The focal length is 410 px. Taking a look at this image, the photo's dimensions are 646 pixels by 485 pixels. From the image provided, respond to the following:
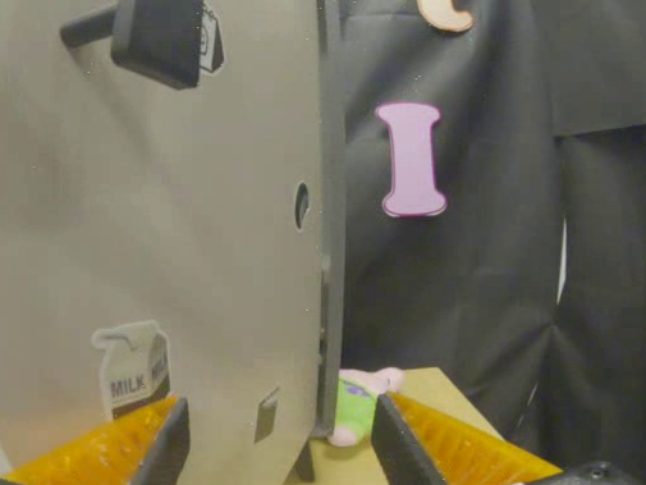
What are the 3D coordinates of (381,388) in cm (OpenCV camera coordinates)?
(11.1, 29.5, 68.7)

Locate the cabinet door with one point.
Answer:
(99, 211)

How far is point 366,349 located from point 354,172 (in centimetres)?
52.6

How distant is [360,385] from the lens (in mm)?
654

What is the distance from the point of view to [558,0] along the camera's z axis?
2.346 feet

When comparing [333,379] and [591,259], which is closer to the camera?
[333,379]

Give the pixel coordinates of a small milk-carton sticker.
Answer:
[133, 370]

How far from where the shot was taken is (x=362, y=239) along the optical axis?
39.81 inches

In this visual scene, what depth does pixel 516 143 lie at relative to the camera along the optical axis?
931mm

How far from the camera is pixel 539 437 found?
3.097 feet

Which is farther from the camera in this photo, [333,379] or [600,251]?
[600,251]

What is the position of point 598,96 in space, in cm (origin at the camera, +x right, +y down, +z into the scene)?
(63.5, -36.4, 71.0)

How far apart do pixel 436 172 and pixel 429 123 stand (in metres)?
0.137

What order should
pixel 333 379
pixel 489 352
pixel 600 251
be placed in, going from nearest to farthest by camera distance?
pixel 333 379, pixel 600 251, pixel 489 352

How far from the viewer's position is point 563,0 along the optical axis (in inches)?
27.35

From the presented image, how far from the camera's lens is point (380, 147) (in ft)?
3.185

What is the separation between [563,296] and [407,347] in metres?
0.452

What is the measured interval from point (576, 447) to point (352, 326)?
29.32 inches

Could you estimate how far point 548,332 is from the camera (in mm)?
990
